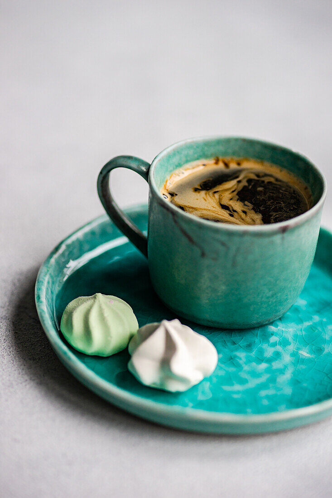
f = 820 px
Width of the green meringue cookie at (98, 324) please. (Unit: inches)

About 1.3 inches

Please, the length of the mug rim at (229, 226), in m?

About 0.073 meters

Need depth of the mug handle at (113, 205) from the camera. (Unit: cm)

About 40.4 centimeters

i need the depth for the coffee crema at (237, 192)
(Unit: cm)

About 39.9 centimeters

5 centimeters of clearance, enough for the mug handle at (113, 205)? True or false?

True

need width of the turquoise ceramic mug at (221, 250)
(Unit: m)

About 0.085 meters

